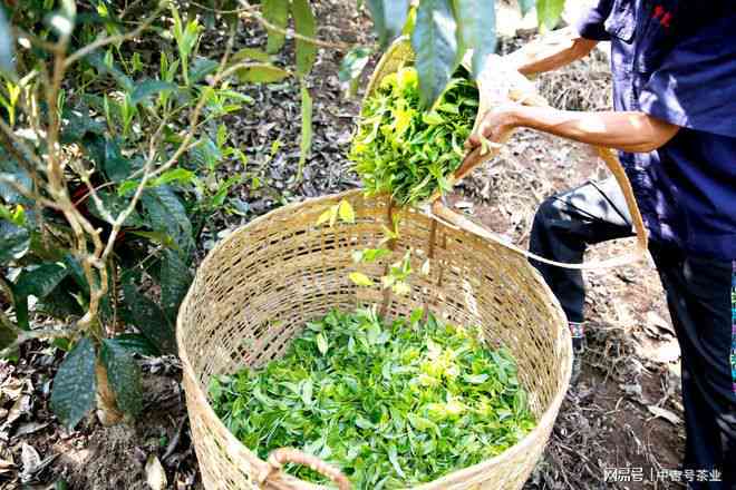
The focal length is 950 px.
How long is the tea leaf located at [75, 384] in actual size, in meters?
I'd say 0.13 meters.
What does the tea leaf located at [75, 384] measure across, in meters?
Somewhere near 0.06 meters.
Give the depth of the tea leaf located at [75, 384] relative to the camera. (Unit: meters)
1.36 meters or so.
